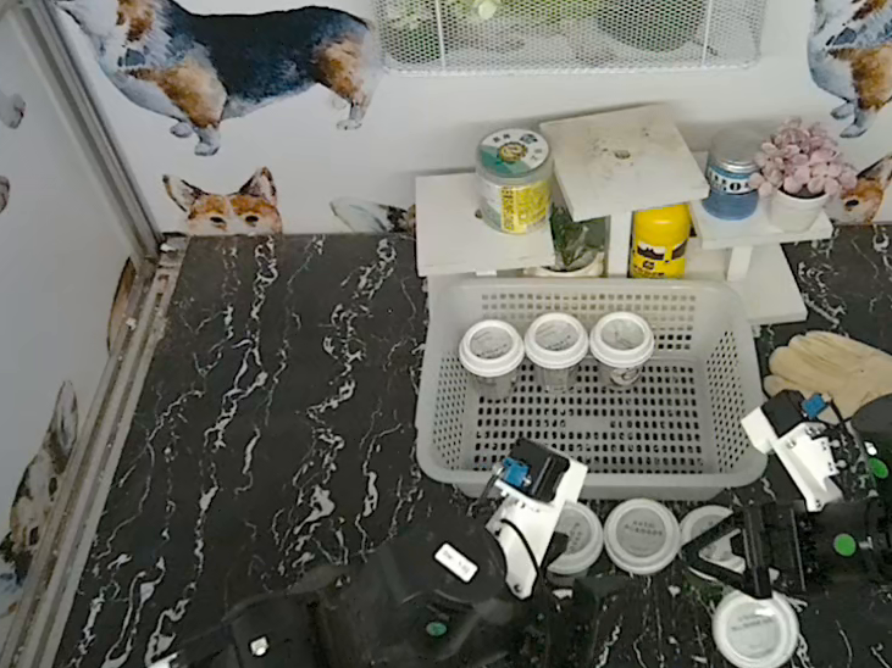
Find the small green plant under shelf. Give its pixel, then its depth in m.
(577, 243), 1.121 m
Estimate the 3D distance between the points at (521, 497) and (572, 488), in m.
0.039
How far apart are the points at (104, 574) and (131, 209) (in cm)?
48.5
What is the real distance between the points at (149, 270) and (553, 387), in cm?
60.5
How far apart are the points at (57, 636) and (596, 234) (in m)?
0.714
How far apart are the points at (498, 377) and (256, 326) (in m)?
0.344
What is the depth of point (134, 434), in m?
1.047
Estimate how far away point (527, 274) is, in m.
1.107
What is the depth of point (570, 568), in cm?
86.8
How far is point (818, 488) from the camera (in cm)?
67.8
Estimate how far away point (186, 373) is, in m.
1.102
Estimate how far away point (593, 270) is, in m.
1.085
